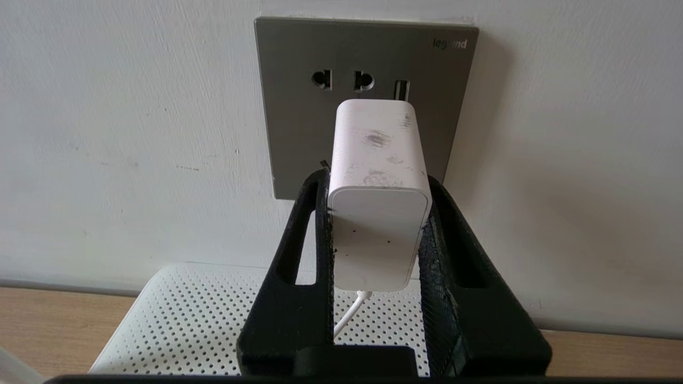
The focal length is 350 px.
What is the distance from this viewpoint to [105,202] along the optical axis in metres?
0.202

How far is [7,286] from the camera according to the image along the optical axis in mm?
263

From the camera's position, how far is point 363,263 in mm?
118

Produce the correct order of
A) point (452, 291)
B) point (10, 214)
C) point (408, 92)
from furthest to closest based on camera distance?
point (10, 214), point (408, 92), point (452, 291)

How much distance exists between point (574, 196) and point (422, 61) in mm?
112

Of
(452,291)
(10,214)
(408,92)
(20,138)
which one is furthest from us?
(10,214)

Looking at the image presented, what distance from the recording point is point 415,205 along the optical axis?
3.92 inches

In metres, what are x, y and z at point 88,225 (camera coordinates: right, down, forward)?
(-0.160, 0.018, 0.216)

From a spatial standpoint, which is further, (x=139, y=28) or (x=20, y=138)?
(x=20, y=138)

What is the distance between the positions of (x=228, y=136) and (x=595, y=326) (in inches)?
11.29

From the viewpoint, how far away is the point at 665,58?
0.436 feet

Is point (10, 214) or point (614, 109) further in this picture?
point (10, 214)

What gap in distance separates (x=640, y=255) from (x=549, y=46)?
15.0cm

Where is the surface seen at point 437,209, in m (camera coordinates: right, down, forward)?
(0.029, 0.004, 0.104)

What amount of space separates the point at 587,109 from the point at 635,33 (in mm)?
31

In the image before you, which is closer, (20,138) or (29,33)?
(29,33)

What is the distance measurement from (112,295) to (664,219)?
0.358 metres

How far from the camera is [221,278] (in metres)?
0.222

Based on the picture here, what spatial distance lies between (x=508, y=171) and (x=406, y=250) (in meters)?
0.088

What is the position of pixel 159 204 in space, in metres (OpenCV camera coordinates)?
(-0.106, 0.004, 0.200)

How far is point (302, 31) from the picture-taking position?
126 millimetres

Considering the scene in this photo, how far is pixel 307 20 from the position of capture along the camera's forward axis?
0.412 ft

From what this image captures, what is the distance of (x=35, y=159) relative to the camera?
7.35 inches
